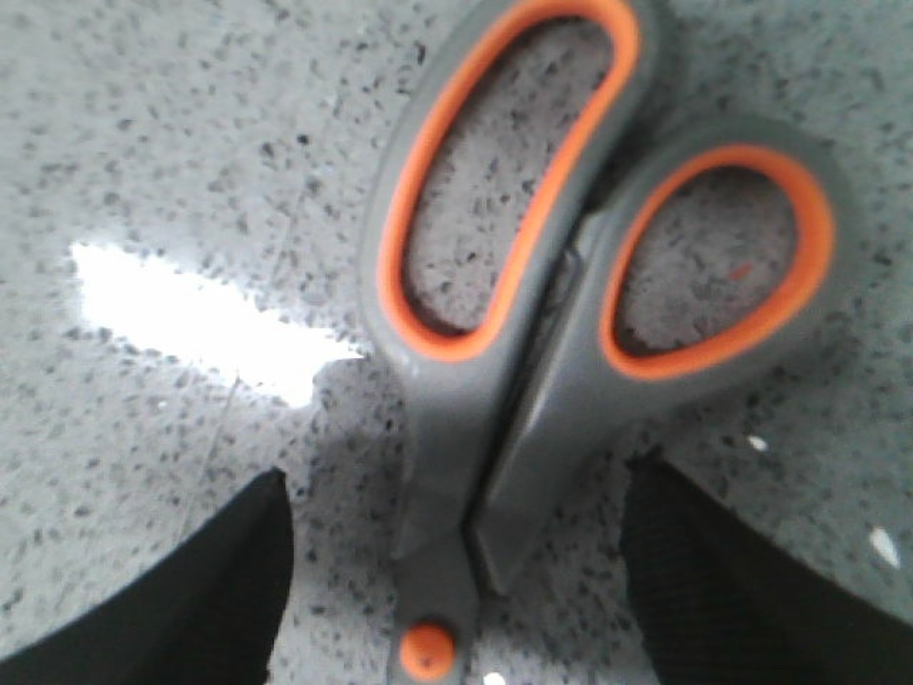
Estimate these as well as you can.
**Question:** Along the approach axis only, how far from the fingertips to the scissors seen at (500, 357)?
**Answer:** 1.1 centimeters

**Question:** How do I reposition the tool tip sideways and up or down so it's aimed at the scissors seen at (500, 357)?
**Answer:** 0.6 centimeters right and 2.4 centimeters up

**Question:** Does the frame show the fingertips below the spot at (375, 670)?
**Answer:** no

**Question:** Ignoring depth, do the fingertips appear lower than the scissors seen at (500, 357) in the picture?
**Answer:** yes

